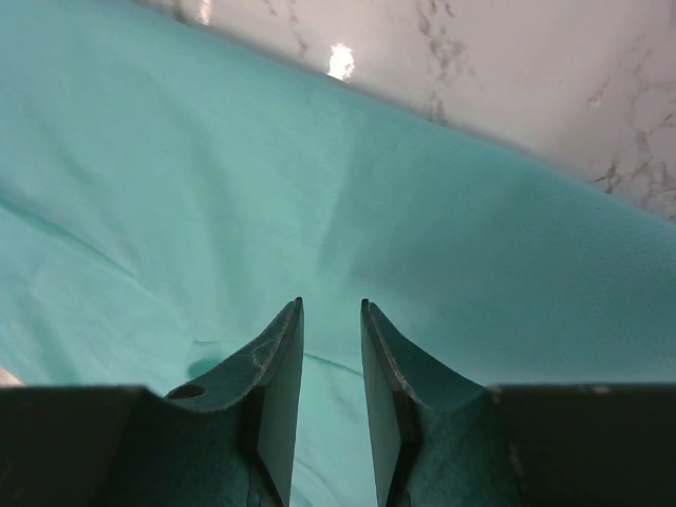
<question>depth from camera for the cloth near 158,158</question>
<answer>Approx. 18.2cm</answer>
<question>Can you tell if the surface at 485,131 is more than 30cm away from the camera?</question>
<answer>No</answer>
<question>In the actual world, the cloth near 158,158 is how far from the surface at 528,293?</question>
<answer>Approx. 16.0cm</answer>
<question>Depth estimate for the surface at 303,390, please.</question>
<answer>Approx. 20.8cm</answer>
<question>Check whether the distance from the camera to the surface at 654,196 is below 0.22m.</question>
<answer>Yes</answer>
